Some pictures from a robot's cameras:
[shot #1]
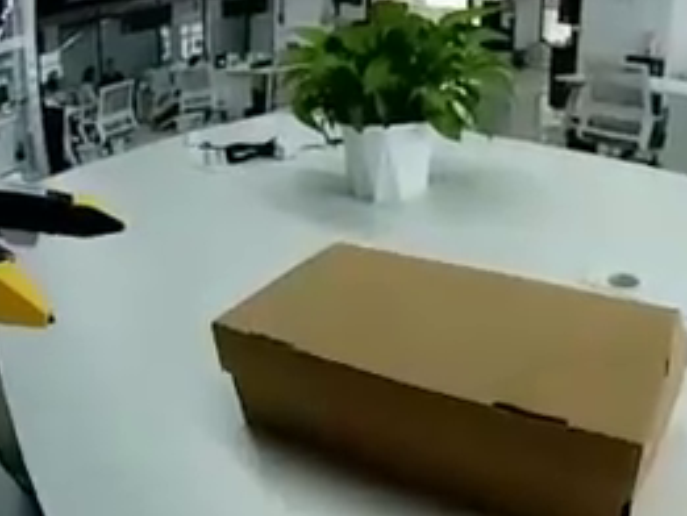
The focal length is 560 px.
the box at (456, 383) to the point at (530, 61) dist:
645.8 cm
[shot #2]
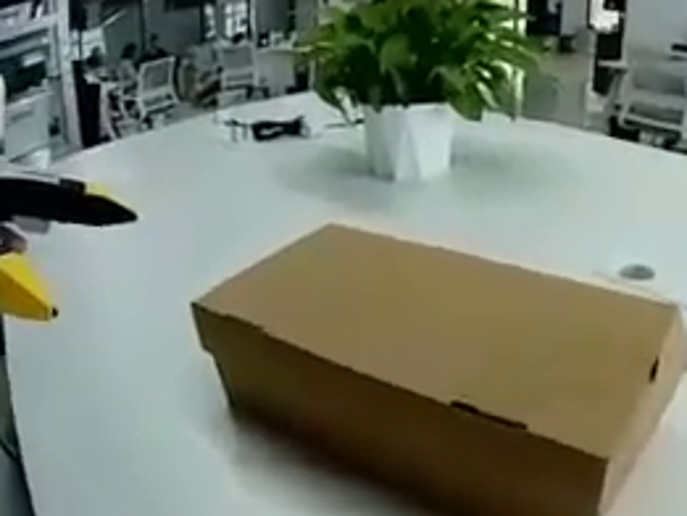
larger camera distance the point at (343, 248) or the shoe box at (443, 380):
the point at (343, 248)
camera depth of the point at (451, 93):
80.2 cm
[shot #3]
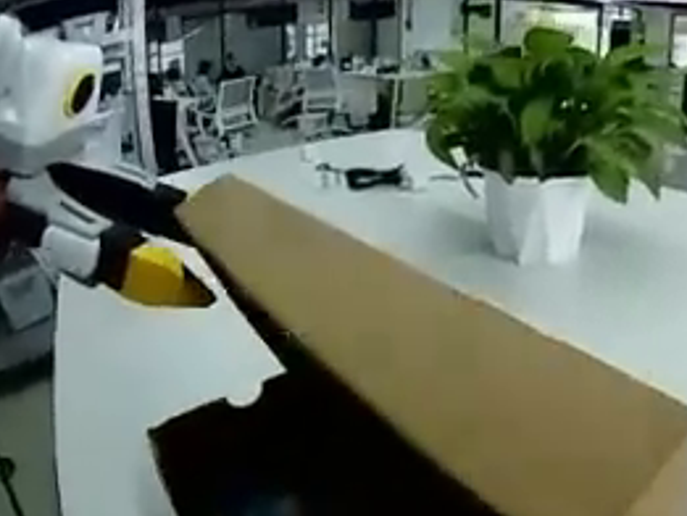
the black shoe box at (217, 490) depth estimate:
36.6 cm
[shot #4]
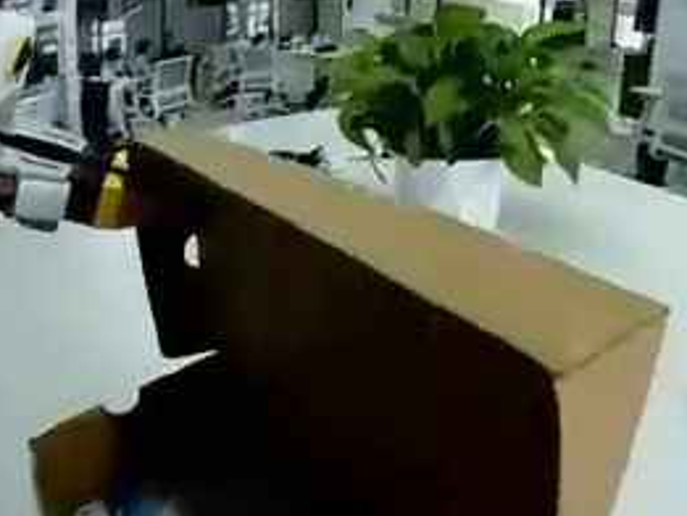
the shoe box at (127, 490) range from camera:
34.2 cm
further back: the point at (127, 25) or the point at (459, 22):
the point at (127, 25)
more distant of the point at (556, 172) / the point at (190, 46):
the point at (190, 46)
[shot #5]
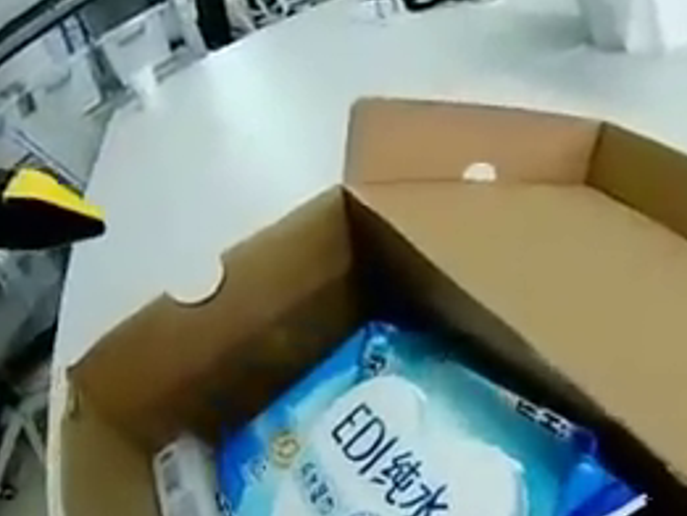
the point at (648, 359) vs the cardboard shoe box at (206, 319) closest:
the point at (648, 359)
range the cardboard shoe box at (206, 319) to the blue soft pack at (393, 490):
12.6 cm
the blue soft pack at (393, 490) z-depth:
14.9 cm
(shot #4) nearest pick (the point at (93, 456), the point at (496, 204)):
the point at (93, 456)
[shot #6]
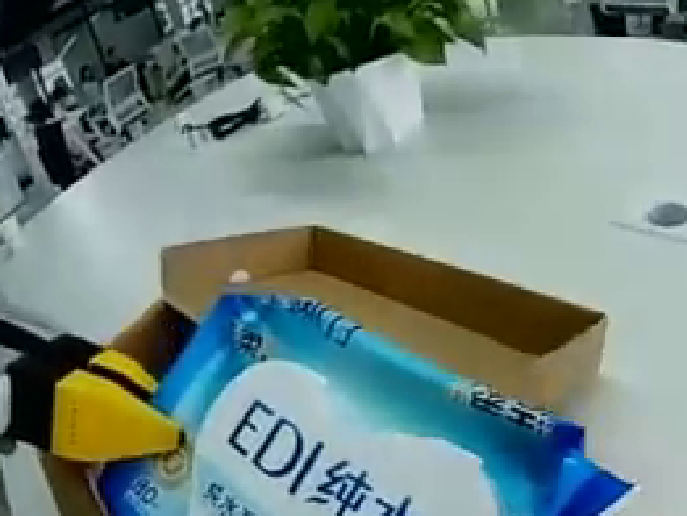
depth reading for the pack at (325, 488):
14.4 cm
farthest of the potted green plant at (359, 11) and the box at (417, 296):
the potted green plant
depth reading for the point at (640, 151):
53.3 cm
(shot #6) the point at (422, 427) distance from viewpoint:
14.2 cm
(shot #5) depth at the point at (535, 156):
28.2 cm
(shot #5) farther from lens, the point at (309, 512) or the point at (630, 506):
the point at (309, 512)
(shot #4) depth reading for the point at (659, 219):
81.3 cm
